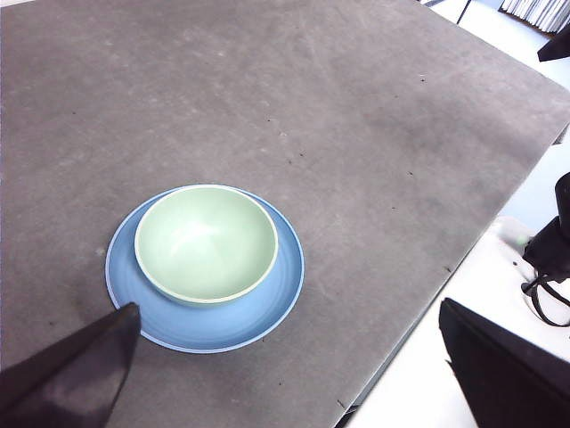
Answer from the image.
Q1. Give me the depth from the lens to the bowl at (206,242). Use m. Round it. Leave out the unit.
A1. 0.46

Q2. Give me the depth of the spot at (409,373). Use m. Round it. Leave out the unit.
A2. 0.42

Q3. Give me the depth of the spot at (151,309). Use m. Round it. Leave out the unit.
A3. 0.39

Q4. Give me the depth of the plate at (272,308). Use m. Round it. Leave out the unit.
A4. 0.42

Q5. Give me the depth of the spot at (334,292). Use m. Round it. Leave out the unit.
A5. 0.46

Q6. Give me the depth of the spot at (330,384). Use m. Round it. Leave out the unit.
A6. 0.39

